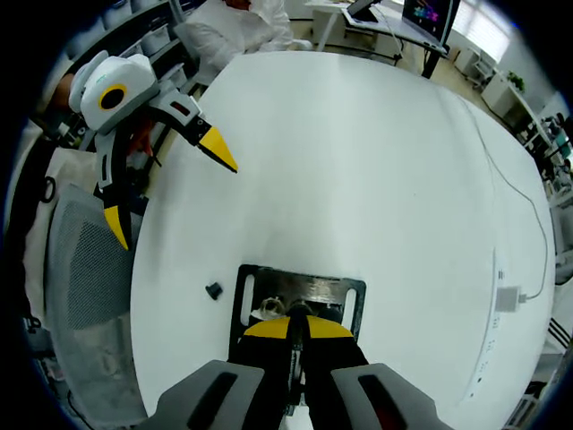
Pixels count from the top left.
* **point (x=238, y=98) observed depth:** 0.275 m
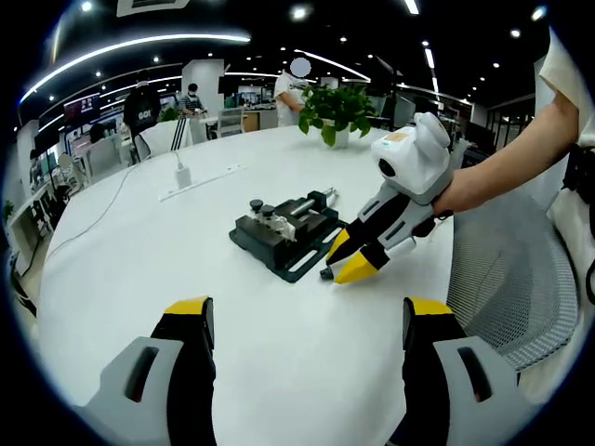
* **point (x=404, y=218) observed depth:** 0.185 m
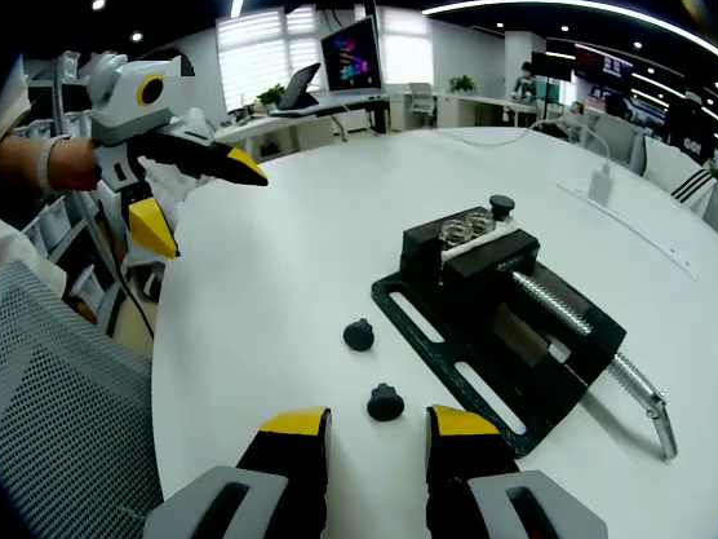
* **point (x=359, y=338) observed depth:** 0.159 m
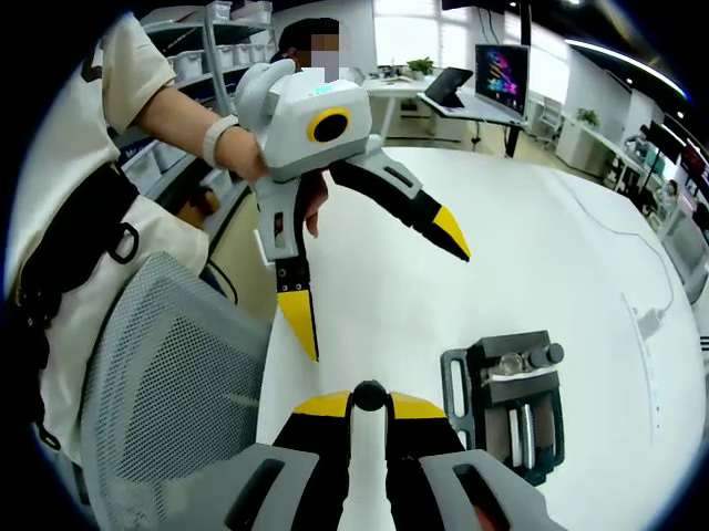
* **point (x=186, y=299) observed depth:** 0.177 m
